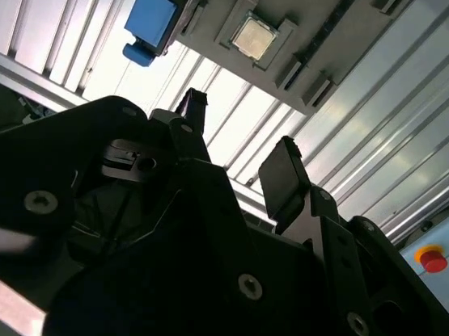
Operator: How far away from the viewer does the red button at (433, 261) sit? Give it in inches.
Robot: About 16.0 inches from the camera.
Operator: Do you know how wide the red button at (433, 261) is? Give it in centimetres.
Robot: It measures about 2.7 centimetres.
